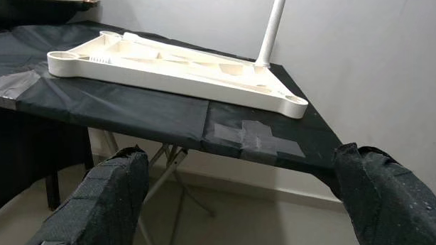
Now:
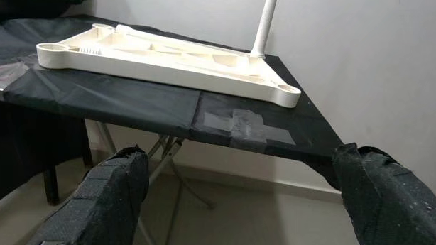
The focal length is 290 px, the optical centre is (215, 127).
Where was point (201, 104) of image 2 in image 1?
[210, 115]
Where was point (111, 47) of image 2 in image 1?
[120, 55]
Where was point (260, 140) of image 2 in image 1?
[271, 153]
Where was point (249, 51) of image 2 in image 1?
[254, 60]
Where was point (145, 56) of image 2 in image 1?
[154, 65]
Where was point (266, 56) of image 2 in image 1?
[271, 65]
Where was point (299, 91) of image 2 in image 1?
[306, 103]
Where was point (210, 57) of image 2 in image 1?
[217, 67]
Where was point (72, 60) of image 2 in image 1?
[82, 69]
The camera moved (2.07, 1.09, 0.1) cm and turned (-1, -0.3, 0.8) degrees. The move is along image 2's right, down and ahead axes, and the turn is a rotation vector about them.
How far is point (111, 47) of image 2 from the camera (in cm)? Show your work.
Match in image 1: (120, 55)
Lens distortion: small
Without the rotation = (120, 55) rotated by (1, 0.3, -0.8) degrees = (120, 51)
Disparity in x = 120 - 111 = 9 px, too small to triangulate
Estimated depth: about 69.8 cm
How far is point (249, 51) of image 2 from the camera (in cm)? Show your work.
Match in image 1: (254, 60)
Lens distortion: small
Without the rotation = (254, 60) rotated by (1, 0.3, -0.8) degrees = (255, 54)
Disparity in x = 255 - 249 = 6 px, too small to triangulate
Estimated depth: about 125.0 cm
